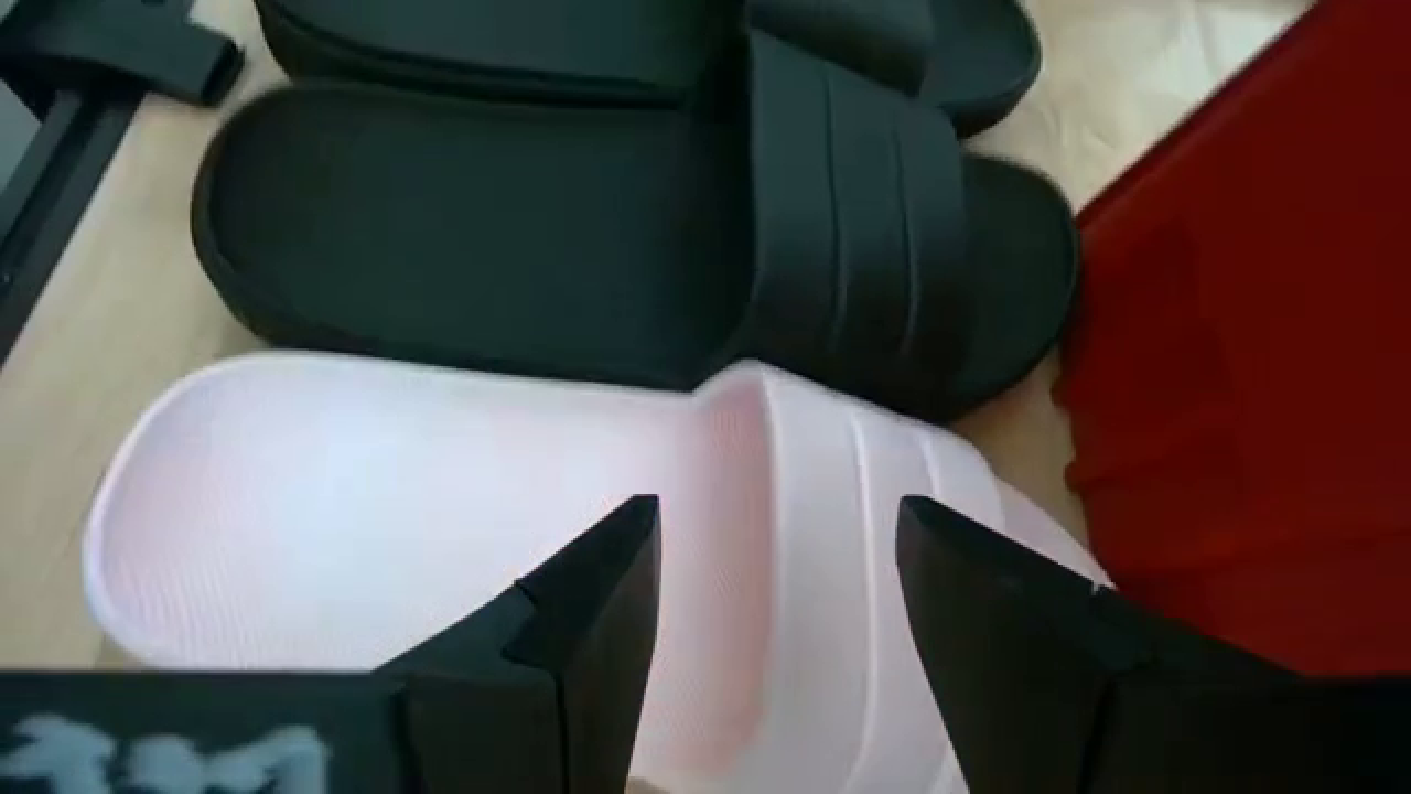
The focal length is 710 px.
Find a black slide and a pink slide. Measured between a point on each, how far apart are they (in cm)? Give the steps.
Black slide: pixel (629, 245), depth: about 20.3 cm
Pink slide: pixel (336, 495), depth: about 16.2 cm
Offset in the image plane: about 9.1 cm
Depth offset = 20.3 - 16.2 = 4.1 cm
Straight-line distance = sqrt(offset in the image plane^2 + depth offset^2) = sqrt(9.1^2 + 4.1^2) = 10.0 cm
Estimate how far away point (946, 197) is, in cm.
20.0
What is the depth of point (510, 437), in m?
0.176
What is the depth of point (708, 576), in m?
0.166
